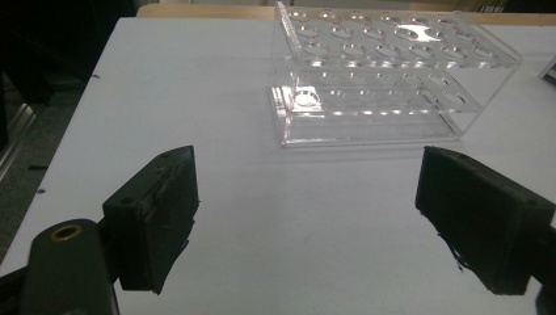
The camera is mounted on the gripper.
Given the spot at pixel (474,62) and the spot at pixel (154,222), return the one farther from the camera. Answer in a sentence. The spot at pixel (474,62) is more distant.
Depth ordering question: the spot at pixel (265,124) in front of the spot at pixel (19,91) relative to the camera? yes
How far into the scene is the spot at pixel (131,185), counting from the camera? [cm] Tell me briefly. Looks like 7 centimeters.
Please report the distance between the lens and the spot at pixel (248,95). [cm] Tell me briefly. Roughly 25 centimeters.
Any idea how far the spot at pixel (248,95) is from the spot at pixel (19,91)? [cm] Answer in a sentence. They're about 130 centimeters apart.
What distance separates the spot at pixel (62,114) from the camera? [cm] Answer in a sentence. The camera is 118 centimeters from the spot at pixel (62,114).
